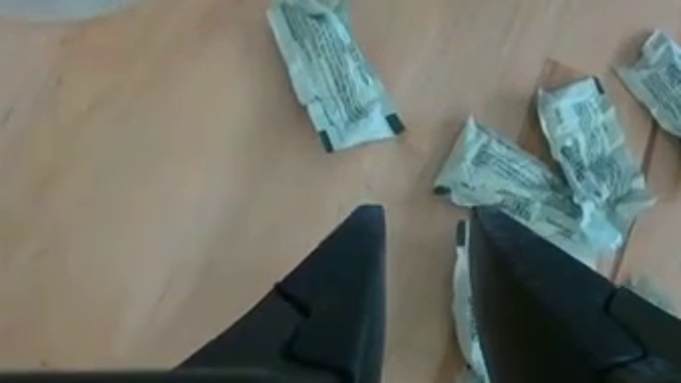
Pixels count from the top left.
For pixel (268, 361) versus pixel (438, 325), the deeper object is pixel (438, 325).
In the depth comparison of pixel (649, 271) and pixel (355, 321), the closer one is pixel (355, 321).
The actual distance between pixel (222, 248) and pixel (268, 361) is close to 127 mm.
